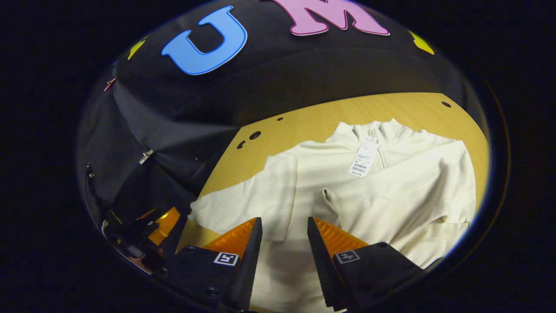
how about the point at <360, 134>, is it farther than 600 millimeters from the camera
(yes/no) No.
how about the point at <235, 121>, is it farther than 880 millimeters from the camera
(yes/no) No.
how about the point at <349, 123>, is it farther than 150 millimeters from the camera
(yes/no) Yes.
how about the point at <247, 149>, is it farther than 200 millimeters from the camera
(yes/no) Yes.
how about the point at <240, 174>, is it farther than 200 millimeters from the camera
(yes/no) Yes.
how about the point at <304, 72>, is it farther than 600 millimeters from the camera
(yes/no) No.
